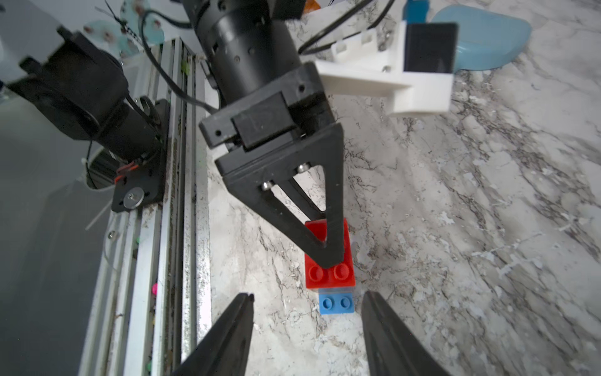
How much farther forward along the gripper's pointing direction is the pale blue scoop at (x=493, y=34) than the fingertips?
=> About 31.4 centimeters.
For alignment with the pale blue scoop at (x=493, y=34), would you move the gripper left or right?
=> Right.
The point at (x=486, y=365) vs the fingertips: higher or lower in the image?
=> Lower.
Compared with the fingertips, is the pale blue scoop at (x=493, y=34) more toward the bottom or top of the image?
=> Top.
